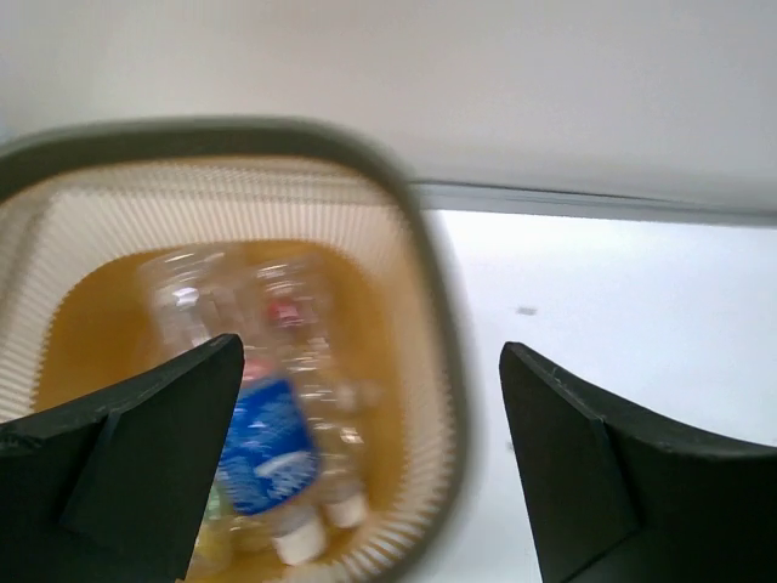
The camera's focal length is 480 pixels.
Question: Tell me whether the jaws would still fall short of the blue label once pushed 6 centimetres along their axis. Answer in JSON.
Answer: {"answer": false}

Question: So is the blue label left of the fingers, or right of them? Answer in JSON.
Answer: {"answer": "left"}

